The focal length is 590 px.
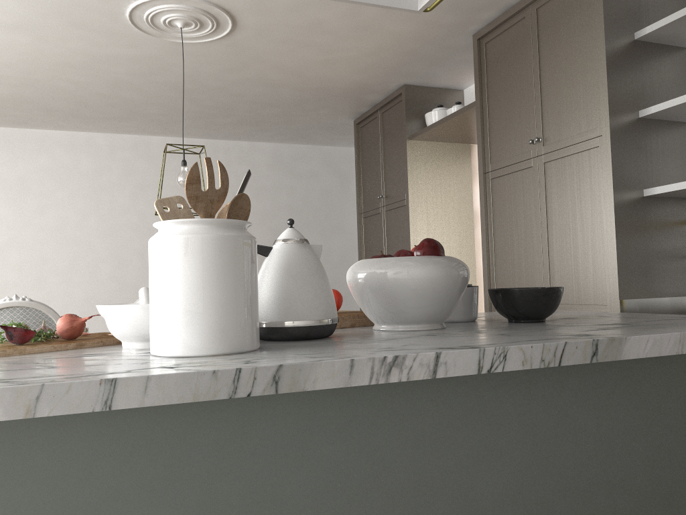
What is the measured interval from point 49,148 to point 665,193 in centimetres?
515

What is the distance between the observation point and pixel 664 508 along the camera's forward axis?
43.8 inches

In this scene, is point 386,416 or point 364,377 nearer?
point 364,377

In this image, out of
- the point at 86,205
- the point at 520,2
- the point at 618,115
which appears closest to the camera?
the point at 618,115

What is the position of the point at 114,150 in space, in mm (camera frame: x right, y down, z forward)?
(-2223, -1038, 5773)

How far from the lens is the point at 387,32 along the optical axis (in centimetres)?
366

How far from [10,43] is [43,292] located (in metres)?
2.56

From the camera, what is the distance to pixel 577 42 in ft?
9.63

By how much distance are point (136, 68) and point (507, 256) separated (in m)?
2.80

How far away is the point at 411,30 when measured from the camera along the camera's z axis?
3647mm

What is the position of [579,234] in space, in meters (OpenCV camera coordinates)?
(1.17, -0.11, 2.94)

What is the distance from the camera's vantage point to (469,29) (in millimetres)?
3663

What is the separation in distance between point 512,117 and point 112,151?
398 centimetres

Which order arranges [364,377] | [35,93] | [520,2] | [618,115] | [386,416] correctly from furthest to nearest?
[35,93] → [520,2] → [618,115] → [386,416] → [364,377]

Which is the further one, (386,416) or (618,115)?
(618,115)

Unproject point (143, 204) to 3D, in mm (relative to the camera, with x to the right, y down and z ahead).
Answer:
(-1960, -524, 5842)

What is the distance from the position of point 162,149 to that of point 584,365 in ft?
18.1

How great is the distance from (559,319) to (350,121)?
14.6 feet

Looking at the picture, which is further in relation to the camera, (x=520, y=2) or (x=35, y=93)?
(x=35, y=93)

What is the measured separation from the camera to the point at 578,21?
2.93 meters

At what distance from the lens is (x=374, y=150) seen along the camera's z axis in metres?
5.22

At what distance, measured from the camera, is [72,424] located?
2.50 feet

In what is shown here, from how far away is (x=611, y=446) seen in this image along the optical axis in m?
1.08
